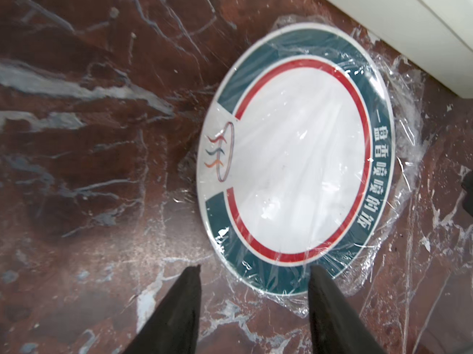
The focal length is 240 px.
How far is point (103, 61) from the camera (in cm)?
12.7
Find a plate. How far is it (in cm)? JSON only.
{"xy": [297, 139], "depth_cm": 18.5}
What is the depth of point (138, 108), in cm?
13.7
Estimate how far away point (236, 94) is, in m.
0.15
